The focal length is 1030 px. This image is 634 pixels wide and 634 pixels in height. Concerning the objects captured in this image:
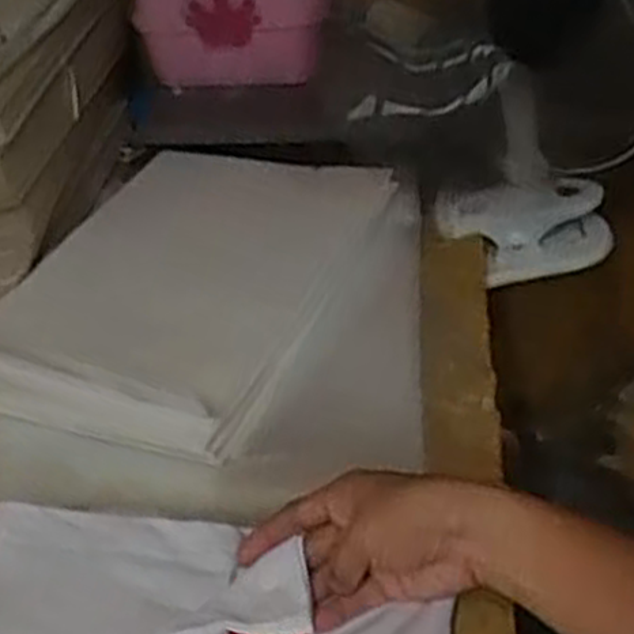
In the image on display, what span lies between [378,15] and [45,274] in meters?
0.479

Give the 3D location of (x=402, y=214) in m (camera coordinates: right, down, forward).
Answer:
(0.068, -0.083, 0.831)

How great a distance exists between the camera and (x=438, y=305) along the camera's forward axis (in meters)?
0.747

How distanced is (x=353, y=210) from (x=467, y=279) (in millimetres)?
106

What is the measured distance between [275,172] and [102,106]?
0.238 meters

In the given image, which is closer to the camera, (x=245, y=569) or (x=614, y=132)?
(x=245, y=569)

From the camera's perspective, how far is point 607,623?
17.03 inches

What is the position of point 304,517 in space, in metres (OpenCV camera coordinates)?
(-0.007, 0.103, 0.537)

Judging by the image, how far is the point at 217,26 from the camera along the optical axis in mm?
919

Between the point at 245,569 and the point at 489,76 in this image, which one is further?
the point at 489,76

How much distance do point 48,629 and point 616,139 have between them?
561 millimetres

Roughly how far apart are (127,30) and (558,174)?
41.5 cm

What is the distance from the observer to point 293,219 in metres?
0.809

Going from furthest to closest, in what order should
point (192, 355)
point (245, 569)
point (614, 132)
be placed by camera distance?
point (614, 132), point (192, 355), point (245, 569)

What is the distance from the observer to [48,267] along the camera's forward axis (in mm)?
719

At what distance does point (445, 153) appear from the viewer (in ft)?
2.824

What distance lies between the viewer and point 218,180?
2.789ft

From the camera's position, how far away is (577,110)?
796 millimetres

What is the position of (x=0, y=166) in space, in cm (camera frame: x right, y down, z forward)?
(-22.5, -10.7, 71.0)

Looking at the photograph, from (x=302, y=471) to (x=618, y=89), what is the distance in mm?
423

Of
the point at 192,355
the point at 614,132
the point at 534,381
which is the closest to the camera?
the point at 192,355

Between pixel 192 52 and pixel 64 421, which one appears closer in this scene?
pixel 64 421

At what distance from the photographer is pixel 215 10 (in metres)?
0.910
